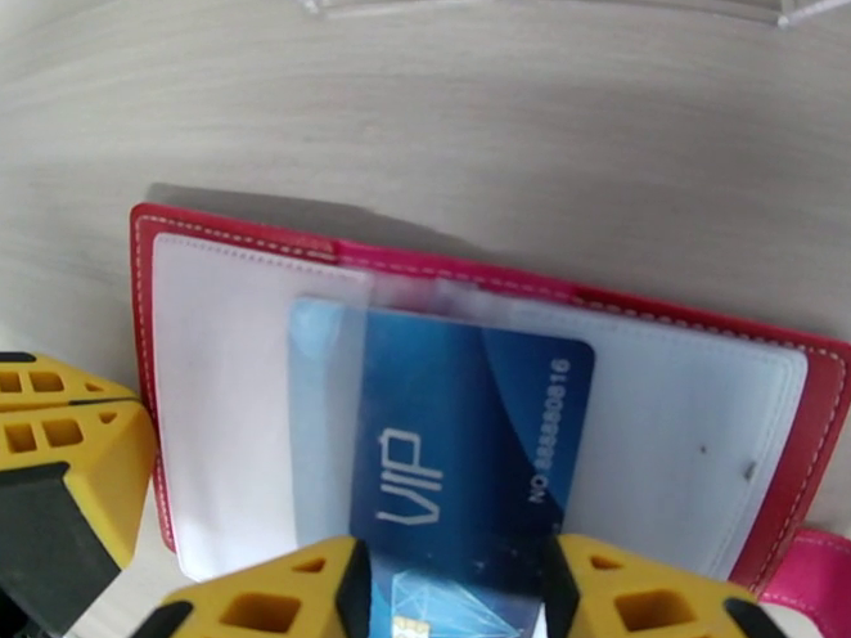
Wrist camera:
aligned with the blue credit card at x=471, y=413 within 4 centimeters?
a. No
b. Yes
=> b
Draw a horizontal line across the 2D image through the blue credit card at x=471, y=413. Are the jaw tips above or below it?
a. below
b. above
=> a
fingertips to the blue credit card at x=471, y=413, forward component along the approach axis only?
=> 0.015 meters
